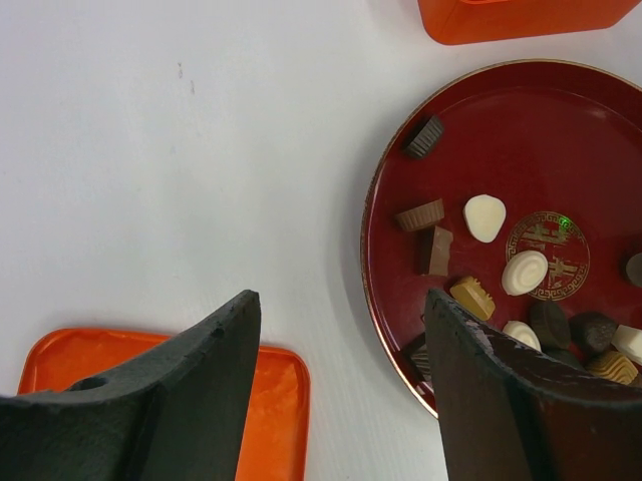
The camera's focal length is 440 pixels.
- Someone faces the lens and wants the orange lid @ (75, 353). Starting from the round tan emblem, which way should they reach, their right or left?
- Right
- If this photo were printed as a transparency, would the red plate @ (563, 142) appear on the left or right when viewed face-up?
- Right
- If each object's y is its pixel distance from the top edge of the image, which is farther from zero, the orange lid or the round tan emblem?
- The orange lid
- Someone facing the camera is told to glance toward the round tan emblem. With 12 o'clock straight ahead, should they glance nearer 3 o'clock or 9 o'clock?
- 9 o'clock
